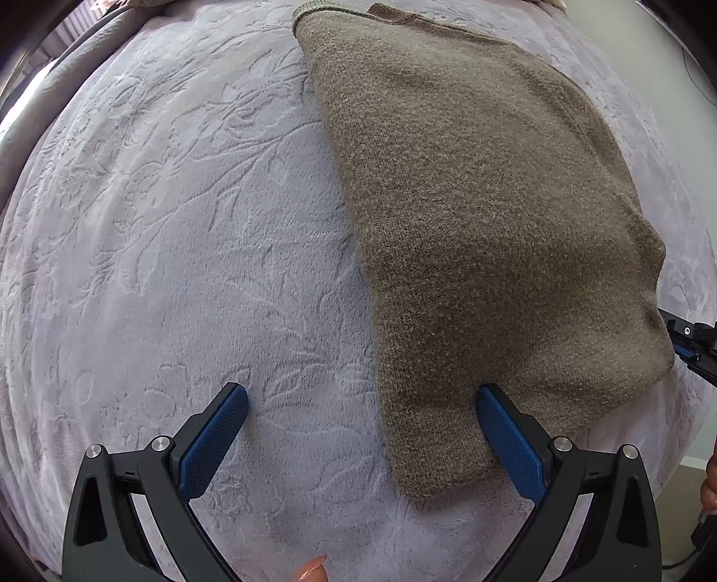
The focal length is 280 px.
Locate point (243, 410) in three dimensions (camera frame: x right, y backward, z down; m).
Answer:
(-0.049, -0.102, 0.045)

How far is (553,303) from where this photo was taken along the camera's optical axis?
4.24 inches

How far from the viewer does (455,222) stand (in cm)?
9.6

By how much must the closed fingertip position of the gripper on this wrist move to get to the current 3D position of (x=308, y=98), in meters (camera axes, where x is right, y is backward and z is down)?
(-0.031, -0.002, -0.161)

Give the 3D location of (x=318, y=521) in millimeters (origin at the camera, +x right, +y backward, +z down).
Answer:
(-20, -101, 105)

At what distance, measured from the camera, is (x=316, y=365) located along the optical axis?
0.11 meters

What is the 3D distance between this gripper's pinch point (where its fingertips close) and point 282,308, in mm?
49

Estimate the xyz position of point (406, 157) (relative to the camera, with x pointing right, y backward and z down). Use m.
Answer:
(0.018, -0.097, -0.058)

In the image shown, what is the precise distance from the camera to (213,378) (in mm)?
109

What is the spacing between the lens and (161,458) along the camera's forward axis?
2.08 inches

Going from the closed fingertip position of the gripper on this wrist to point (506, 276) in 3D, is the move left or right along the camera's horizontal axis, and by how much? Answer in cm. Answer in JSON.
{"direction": "right", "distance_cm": 5.9}

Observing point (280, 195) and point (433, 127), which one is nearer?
point (433, 127)

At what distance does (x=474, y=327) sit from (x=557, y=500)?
0.246ft

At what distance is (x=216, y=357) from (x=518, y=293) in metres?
0.14

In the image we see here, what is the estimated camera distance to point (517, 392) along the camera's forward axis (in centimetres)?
11.0

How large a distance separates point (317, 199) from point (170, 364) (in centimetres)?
10.8

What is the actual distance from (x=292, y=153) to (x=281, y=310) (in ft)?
0.27

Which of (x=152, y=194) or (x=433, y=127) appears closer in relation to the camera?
(x=433, y=127)

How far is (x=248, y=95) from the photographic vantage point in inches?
5.15

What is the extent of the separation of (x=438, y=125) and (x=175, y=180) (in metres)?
0.14

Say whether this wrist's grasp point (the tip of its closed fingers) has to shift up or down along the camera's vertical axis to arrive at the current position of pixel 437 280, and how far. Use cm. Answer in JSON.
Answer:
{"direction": "up", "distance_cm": 4.3}

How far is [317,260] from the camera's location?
4.75 inches

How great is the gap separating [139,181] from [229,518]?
0.670 ft

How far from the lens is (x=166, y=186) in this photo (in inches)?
4.79

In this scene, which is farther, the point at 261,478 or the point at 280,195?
the point at 280,195
